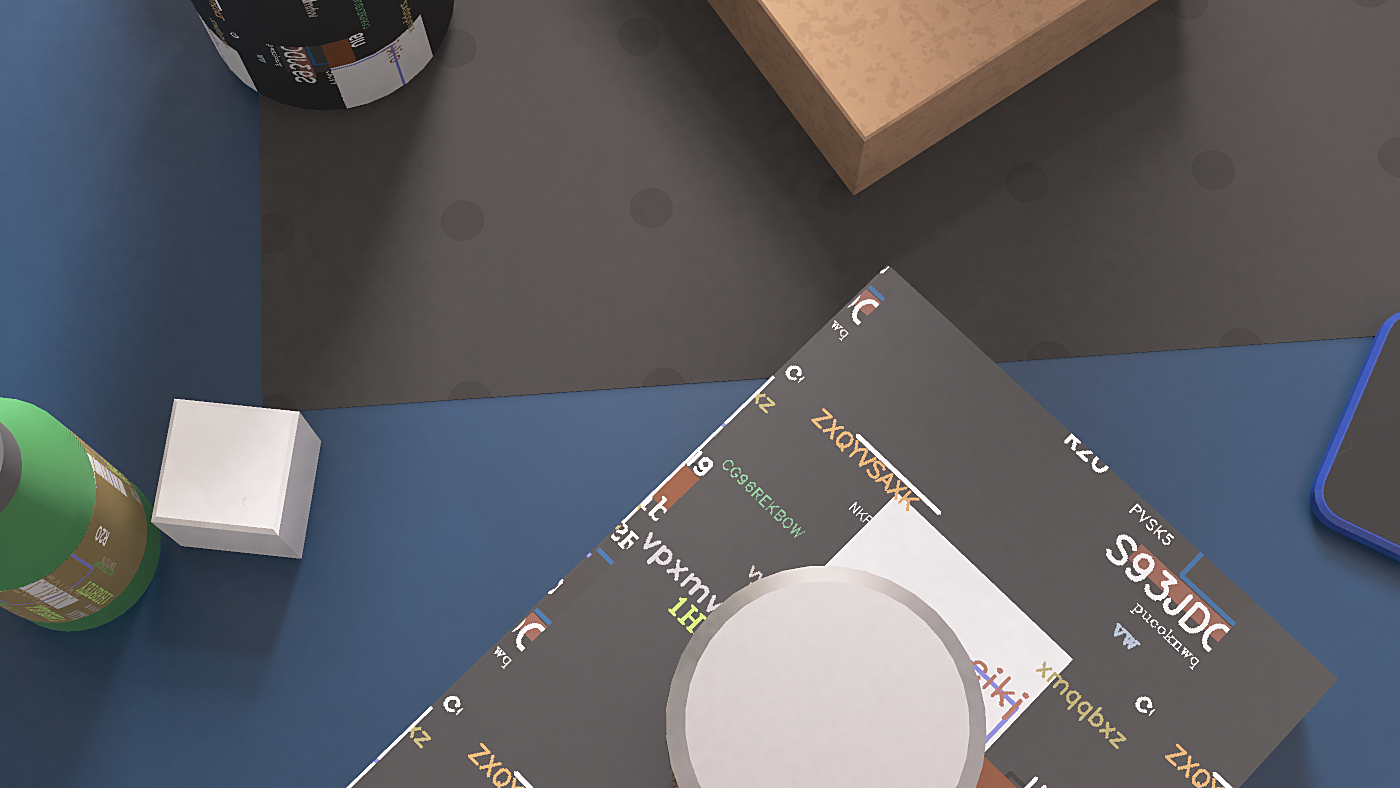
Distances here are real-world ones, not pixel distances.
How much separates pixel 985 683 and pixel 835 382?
3.63 inches

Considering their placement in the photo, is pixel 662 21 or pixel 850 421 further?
pixel 662 21

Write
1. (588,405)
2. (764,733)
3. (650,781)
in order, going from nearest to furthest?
(764,733), (650,781), (588,405)

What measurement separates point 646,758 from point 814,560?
7.0cm

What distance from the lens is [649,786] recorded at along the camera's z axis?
517 mm

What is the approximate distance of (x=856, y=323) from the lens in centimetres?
55.2

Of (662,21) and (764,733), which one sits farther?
(662,21)

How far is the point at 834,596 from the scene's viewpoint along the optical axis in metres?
0.407

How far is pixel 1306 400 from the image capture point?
57.4 cm

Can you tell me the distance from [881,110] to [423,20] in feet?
0.450

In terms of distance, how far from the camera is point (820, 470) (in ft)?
1.773

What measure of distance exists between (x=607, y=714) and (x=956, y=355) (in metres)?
0.139

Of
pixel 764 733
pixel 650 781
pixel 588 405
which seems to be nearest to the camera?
pixel 764 733

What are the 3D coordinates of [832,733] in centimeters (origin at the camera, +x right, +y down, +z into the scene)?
(2.7, 6.9, 40.0)

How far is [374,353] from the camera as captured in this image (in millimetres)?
578

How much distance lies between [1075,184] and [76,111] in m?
0.304

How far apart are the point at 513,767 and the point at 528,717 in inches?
0.54

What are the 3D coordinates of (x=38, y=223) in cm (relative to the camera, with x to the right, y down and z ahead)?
(-19.8, -5.1, 59.0)

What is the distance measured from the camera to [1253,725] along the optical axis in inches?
20.52

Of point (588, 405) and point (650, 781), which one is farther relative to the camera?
point (588, 405)

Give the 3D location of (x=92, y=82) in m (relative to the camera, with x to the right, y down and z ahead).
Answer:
(-0.186, -0.095, 0.602)

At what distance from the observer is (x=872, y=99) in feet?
1.818

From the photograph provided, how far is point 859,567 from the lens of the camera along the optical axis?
0.533m
